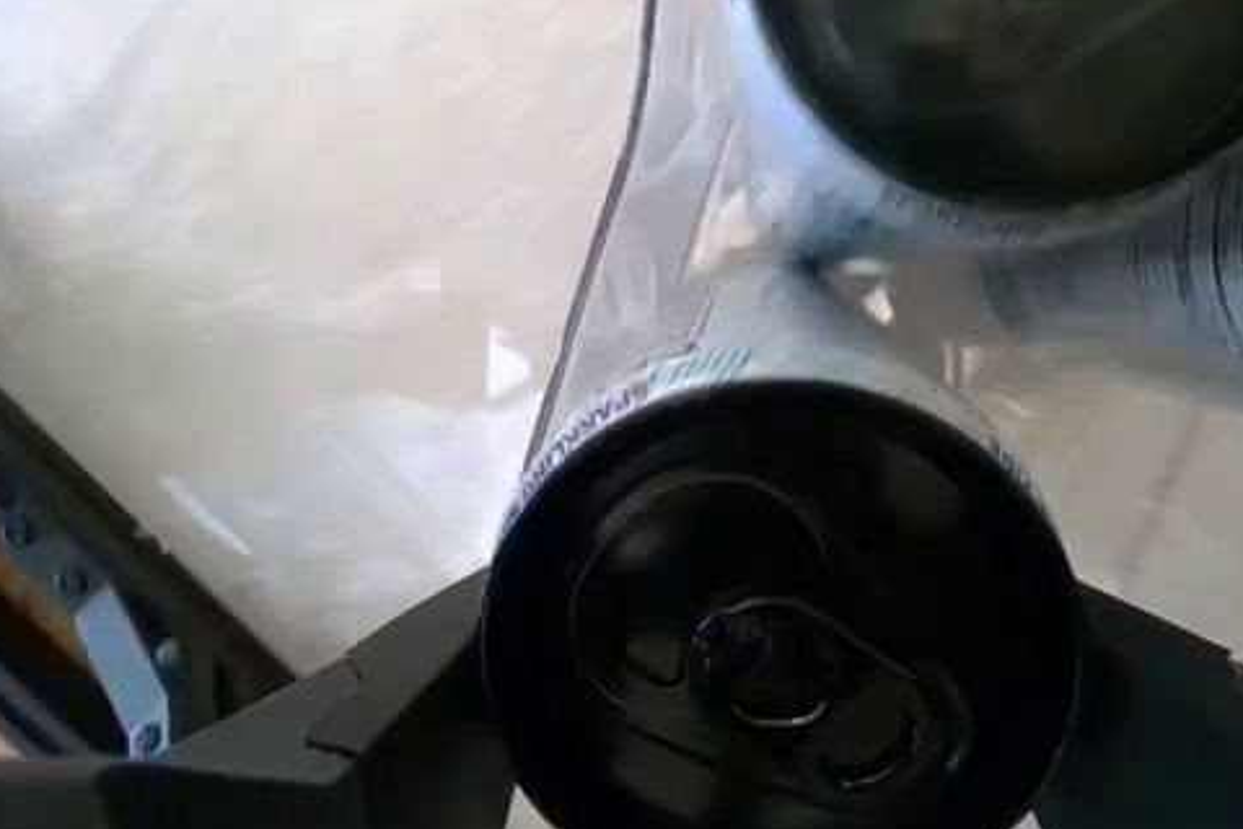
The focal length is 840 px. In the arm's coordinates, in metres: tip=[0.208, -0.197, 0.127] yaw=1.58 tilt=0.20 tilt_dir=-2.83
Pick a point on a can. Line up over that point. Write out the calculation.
Can: at (783, 610)
Spot straight below the gripper: (772, 594)
Error right in the picture ≈ 0.001 m
Error up in the picture ≈ 0.007 m
Picture right, in the arm's axes = (cos(yaw), sin(yaw)) = (cos(1.58), sin(1.58)) = (-0.009, 1.000)
Picture up, in the arm's axes = (-sin(yaw), cos(yaw)) = (-1.000, -0.009)
Move = error right * picture right + error up * picture up = 0.001 * (-0.009, 1.000) + 0.007 * (-1.000, -0.009) = (-0.007, 0.001) m
New position = tip + move = (0.208, -0.197) + (-0.007, 0.001) = (0.201, -0.196) m
Length of the move = sqrt((-0.007)^2 + 0.001^2) = 0.007 m
Lined up already (within 0.02 m)? 0.007 < 0.02, so yes
